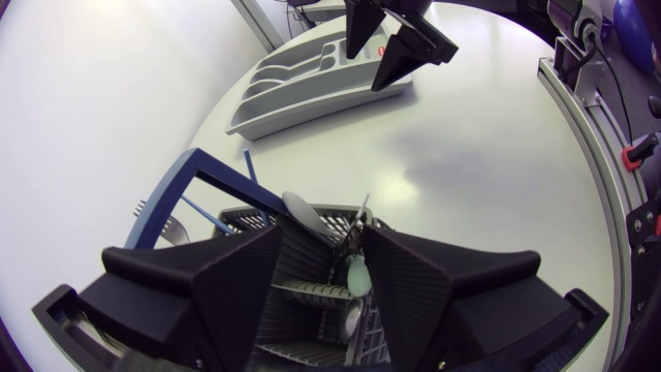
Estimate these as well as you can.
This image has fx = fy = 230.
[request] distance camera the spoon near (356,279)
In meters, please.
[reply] ~0.120 meters
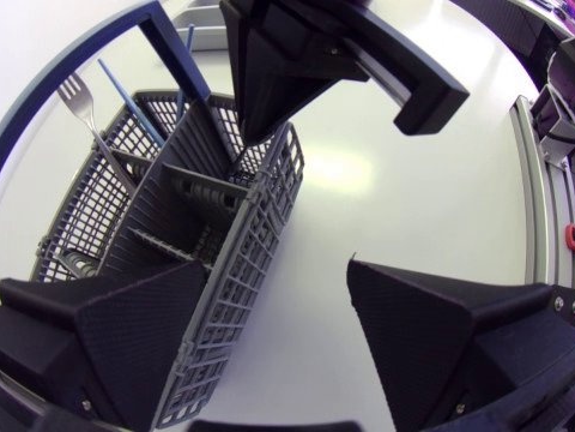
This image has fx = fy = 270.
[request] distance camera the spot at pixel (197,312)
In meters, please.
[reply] ~0.124 meters
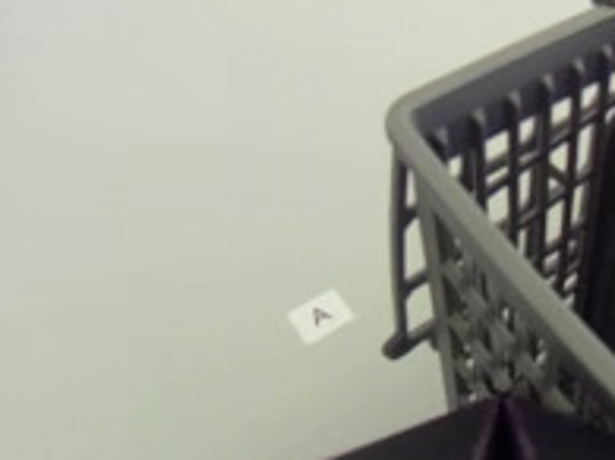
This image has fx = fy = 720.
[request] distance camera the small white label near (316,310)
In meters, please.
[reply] ~0.230 meters
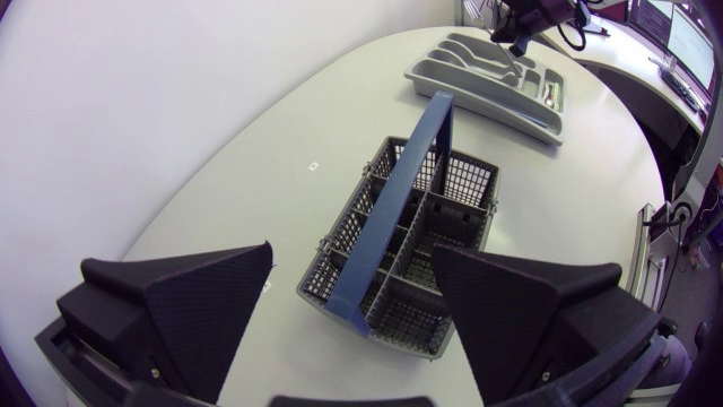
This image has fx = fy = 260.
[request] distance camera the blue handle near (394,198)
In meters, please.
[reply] ~0.155 meters
